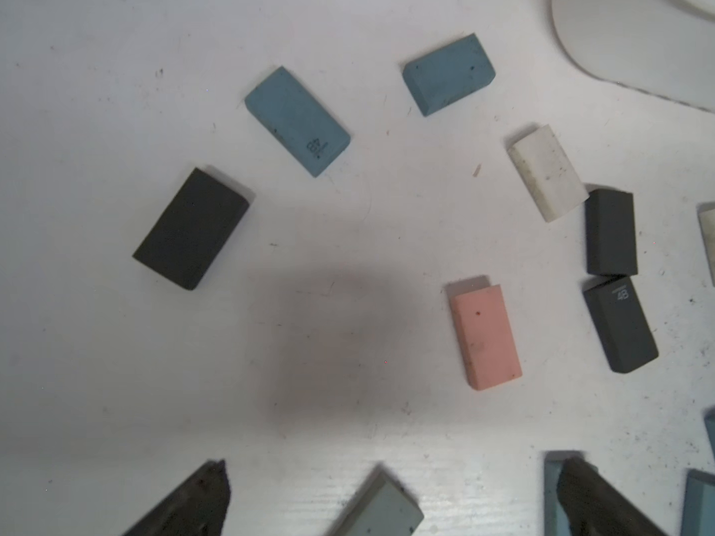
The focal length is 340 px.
### In a photo editor, should I drag the white eraser near (543,163) right or left to bring it horizontally closer to the blue eraser near (279,103)?
[A] right [B] left
[B] left

### Which direction should the white eraser near (543,163) be nudged, right or left, to bring it sideways toward the blue eraser near (279,103) in the picture?
[A] right [B] left
[B] left

### To keep a napkin apart from the pink eraser near (482,324), which side of the photo, left or right, should it be placed on?
[A] left [B] right
[A] left

### Someone directly behind the camera, looking where it looks, wants to face the pink eraser near (482,324). Should they turn left or right?
[A] right [B] left
[A] right

